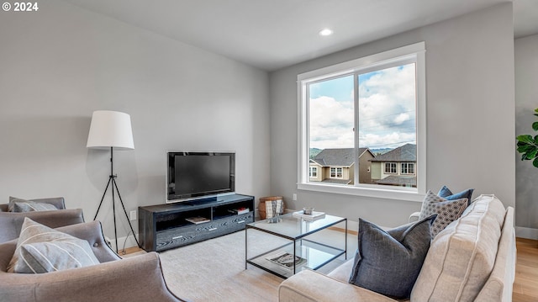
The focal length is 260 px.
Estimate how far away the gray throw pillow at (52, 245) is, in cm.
103.4
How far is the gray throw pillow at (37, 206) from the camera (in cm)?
189.4
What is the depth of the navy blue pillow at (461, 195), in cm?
205.1
